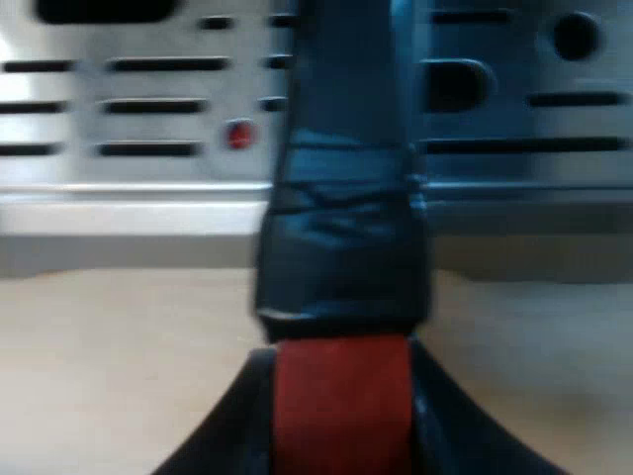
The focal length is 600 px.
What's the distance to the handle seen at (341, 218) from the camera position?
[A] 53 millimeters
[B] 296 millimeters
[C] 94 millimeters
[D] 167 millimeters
C
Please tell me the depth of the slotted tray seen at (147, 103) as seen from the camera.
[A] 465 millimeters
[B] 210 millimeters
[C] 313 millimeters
B
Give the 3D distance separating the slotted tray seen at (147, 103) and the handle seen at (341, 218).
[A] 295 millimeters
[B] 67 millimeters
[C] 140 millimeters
C
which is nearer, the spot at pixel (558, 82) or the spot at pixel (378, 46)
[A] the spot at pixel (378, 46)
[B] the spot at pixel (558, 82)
A
